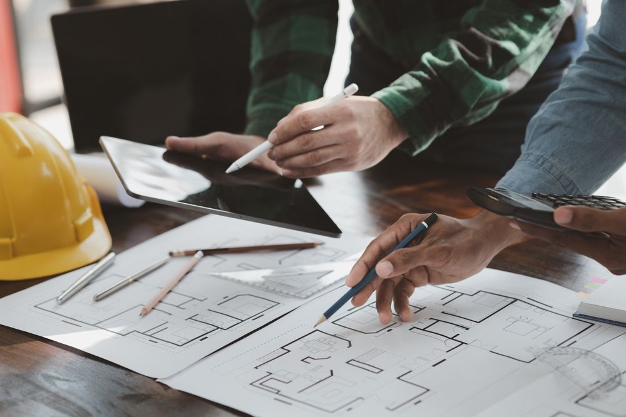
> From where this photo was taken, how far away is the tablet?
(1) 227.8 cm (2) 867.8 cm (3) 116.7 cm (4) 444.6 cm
3
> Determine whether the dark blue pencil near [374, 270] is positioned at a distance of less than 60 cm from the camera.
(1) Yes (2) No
2
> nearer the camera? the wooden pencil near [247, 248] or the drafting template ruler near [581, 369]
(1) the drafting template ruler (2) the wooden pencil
1
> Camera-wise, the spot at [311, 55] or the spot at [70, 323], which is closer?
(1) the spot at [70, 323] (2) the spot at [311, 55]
1
